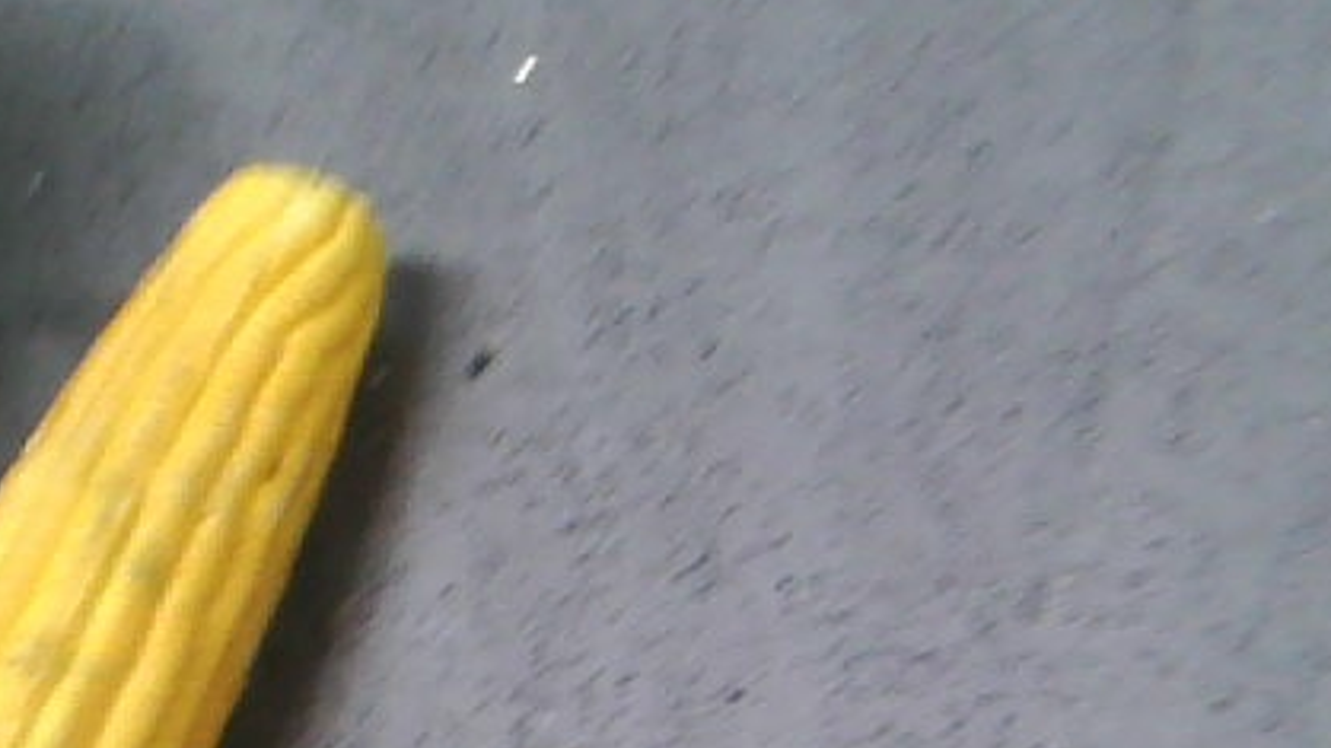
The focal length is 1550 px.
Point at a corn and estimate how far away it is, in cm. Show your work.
Pixel: (42, 730)
Edge pixels: (8, 476), (273, 609)
Size in the image = √((273 - 8)² + (609 - 476)²) = 297 px
True size ≈ 4.8 cm
Distance from the camera = focal length × true size / size in the image = 1550 × 4.8 / 297 = 25.1 cm
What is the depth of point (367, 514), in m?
0.31
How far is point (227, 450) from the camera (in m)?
0.27
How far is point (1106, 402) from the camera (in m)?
0.32
